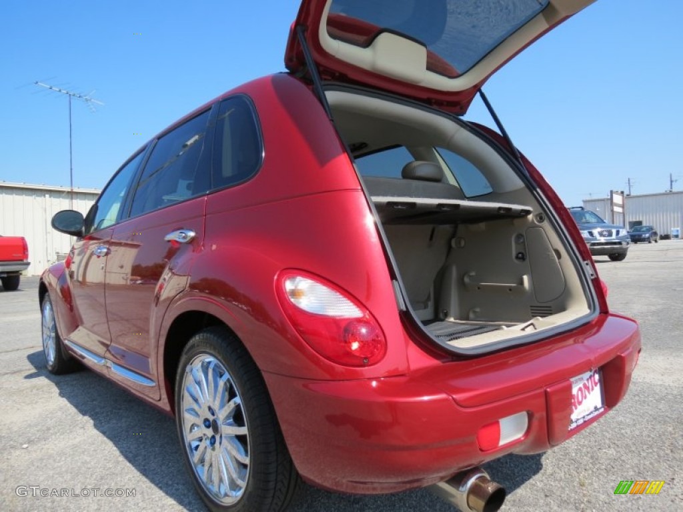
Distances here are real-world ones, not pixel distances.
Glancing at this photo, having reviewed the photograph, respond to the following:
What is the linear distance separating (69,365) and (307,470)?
11.1 ft

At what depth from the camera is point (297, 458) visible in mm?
1498

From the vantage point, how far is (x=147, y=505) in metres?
2.01

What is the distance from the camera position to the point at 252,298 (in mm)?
1573

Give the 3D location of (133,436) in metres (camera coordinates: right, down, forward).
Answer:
(-1.19, 1.03, 2.72)

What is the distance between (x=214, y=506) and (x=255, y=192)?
4.02 ft

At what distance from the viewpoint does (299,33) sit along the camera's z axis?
1.91 m

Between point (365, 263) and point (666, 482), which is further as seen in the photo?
point (666, 482)

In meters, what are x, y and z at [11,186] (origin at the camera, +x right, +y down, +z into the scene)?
(-13.95, -2.95, 20.08)

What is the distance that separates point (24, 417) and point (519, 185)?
11.2 ft

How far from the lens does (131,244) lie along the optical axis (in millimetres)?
2586

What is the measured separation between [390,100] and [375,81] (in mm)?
140

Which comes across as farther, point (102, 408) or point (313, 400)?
point (102, 408)

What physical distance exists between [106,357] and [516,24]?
2.86m

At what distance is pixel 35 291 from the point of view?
13617mm

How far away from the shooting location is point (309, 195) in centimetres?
162

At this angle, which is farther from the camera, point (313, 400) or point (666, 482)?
point (666, 482)

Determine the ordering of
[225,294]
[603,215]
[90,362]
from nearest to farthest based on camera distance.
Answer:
[225,294]
[90,362]
[603,215]

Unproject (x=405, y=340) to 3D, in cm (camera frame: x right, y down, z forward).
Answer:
(20, 27, 150)

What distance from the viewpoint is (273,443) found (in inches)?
62.3

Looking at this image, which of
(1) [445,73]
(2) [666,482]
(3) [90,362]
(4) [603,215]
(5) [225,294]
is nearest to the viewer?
(5) [225,294]

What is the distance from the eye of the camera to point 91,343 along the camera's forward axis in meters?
3.10

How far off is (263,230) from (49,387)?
10.3 ft
